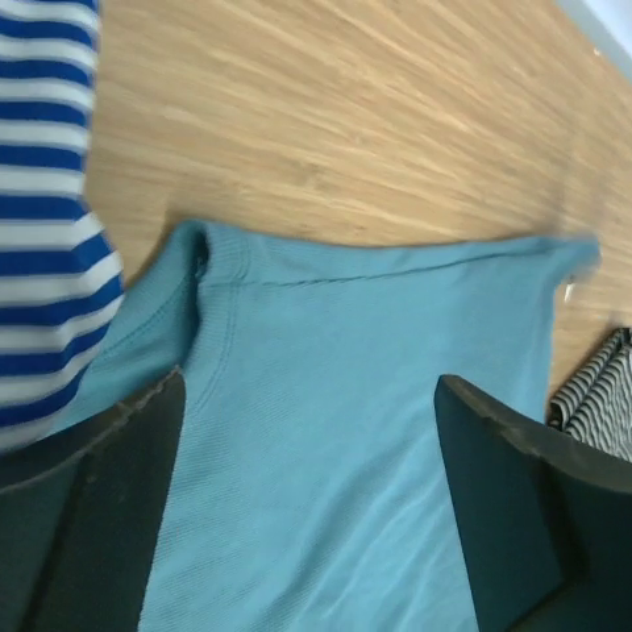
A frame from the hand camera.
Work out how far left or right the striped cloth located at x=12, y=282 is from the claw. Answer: Left: 2.1 in
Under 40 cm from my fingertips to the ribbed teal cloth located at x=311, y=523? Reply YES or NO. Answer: YES
